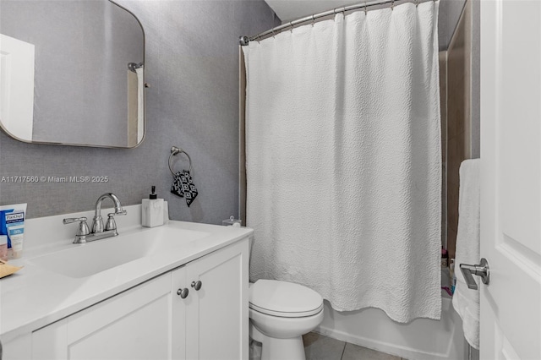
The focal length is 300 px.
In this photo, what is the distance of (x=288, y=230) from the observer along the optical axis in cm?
190

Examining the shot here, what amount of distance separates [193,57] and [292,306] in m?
1.47

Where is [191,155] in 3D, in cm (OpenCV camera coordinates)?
(-45, -14, 171)

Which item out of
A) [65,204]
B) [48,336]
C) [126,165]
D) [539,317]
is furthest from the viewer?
[126,165]

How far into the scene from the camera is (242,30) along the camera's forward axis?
2176 mm

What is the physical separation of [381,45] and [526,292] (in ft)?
4.86

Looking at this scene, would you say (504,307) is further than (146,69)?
No

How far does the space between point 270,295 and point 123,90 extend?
1222 millimetres

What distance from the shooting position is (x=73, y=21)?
1106 millimetres

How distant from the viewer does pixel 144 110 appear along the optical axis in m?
1.38

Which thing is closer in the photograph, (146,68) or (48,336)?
(48,336)

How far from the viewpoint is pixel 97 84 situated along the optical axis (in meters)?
1.19

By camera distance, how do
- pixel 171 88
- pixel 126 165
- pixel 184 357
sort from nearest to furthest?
pixel 184 357, pixel 126 165, pixel 171 88

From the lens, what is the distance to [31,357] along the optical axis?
0.54 meters

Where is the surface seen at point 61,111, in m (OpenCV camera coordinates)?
(-0.76, -0.25, 1.08)

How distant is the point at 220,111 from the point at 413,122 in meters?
1.17

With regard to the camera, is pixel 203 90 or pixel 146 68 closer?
pixel 146 68

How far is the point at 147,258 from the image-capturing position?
2.89 ft

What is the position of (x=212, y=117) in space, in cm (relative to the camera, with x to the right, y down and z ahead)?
(-37, -40, 188)

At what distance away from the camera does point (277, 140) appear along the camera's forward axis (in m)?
1.92

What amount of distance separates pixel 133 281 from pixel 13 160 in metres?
0.63

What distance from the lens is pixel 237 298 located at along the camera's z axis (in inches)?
47.1

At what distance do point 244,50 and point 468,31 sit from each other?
52.8 inches
